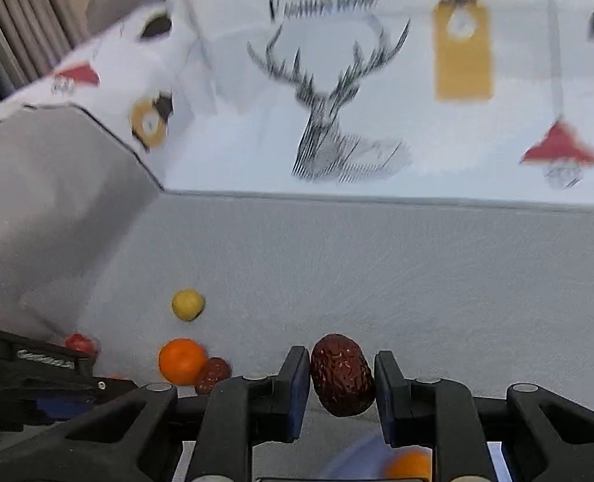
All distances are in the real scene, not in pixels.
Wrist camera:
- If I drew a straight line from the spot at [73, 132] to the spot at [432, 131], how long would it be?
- approximately 0.366 metres
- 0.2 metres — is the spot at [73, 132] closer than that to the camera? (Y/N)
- N
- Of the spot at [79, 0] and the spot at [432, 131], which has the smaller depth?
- the spot at [432, 131]
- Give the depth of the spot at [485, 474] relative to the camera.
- approximately 0.057 metres
